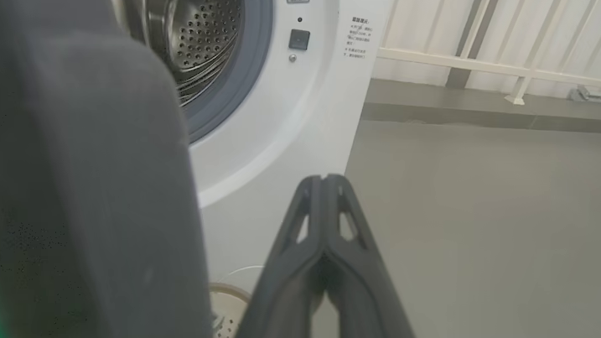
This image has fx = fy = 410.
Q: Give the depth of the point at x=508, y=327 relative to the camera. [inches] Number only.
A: 30.0
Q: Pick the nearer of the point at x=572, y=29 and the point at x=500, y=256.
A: point at x=500, y=256
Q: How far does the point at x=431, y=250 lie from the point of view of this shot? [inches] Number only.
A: 35.1
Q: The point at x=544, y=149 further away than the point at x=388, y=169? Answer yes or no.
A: yes
